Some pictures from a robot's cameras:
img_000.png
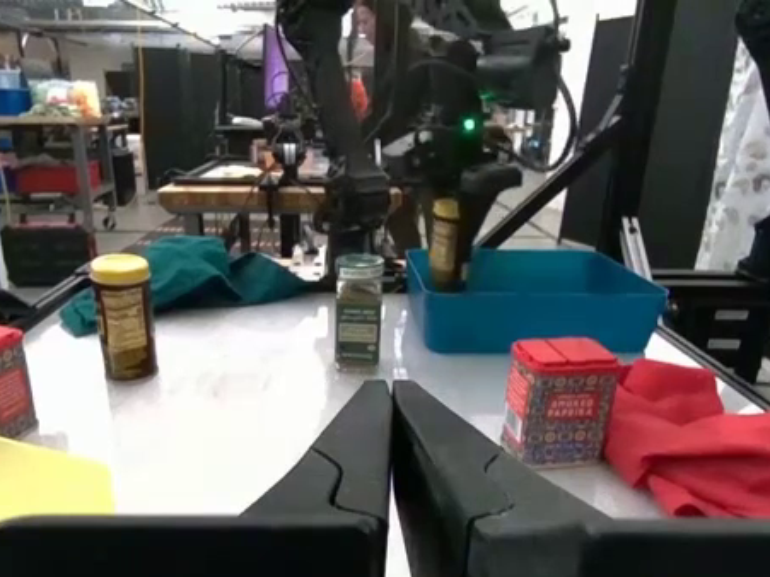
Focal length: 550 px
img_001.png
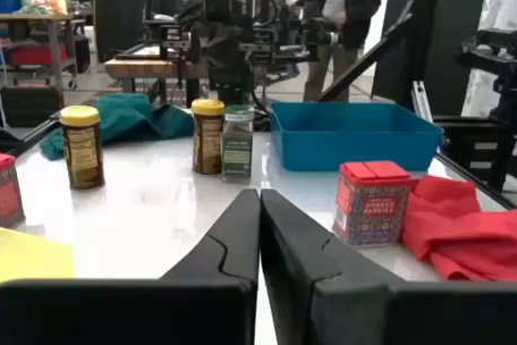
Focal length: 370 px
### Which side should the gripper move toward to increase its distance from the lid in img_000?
right

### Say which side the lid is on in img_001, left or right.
left

